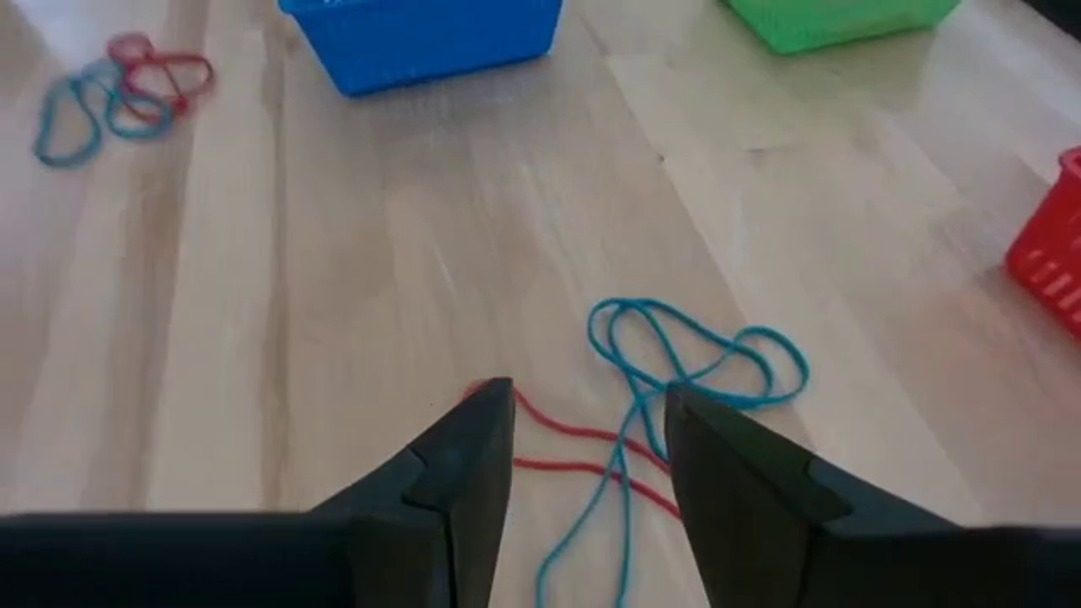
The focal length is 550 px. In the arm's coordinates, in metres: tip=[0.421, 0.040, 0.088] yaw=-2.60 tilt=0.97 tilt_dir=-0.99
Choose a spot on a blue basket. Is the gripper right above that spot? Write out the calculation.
Blue basket: at (389, 43)
Going straight down, the gripper lands at: (588, 517)
Gap right in the image ≈ -0.094 m
Gap up in the image ≈ 0.227 m
Image right, in the arm's axes = (cos(yaw), sin(yaw)) = (cos(-2.60), sin(-2.60)) = (-0.857, -0.516)
Image up, in the arm's axes = (-sin(yaw), cos(yaw)) = (0.516, -0.857)
Move = gap right × image right + gap up × image up = -0.094 × (-0.857, -0.516) + 0.227 × (0.516, -0.857) = (0.198, -0.146) m
Goal = tip + move = (0.421, 0.040) + (0.198, -0.146) = (0.619, -0.106) m
Length of the move = √(0.198² + (-0.146)²) = 0.246 m
Lined up (within 0.02 m)? 0.246 ≥ 0.02, so no
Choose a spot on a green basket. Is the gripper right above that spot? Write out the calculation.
Green basket: at (801, 26)
Going straight down, the gripper lands at: (588, 517)
Gap right in the image ≈ 0.134 m
Gap up in the image ≈ 0.266 m
Image right, in the arm's axes = (cos(yaw), sin(yaw)) = (cos(-2.60), sin(-2.60)) = (-0.857, -0.516)
Image up, in the arm's axes = (-sin(yaw), cos(yaw)) = (0.516, -0.857)
Move = gap right × image right + gap up × image up = 0.134 × (-0.857, -0.516) + 0.266 × (0.516, -0.857) = (0.022, -0.297) m
Goal = tip + move = (0.421, 0.040) + (0.022, -0.297) = (0.443, -0.257) m
Length of the move = √(0.022² + (-0.297)²) = 0.298 m
Lined up (within 0.02 m)? 0.298 ≥ 0.02, so no
